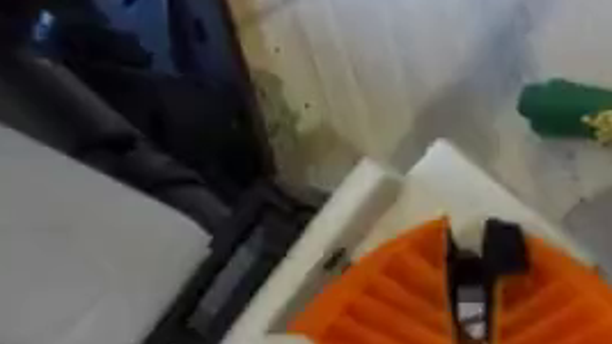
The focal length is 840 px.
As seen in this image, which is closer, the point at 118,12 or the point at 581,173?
the point at 581,173

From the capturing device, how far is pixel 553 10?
0.382 meters

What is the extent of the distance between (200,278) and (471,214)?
70mm

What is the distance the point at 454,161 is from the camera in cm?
21.0

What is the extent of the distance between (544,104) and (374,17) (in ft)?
0.376

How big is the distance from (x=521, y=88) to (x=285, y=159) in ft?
0.439

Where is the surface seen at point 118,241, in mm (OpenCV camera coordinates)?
(-45, 17, 216)

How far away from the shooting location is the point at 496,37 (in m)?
0.397

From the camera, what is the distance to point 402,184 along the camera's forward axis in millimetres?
209

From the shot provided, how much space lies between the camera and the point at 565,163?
371mm

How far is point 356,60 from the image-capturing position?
0.437 metres

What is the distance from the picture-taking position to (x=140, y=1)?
0.506 meters

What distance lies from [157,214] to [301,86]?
0.241 metres

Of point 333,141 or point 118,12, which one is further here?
point 118,12

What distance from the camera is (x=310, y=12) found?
45.5cm

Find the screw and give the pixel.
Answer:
(500, 248)

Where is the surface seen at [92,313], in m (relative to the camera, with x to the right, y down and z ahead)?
(-0.051, 0.035, 0.215)
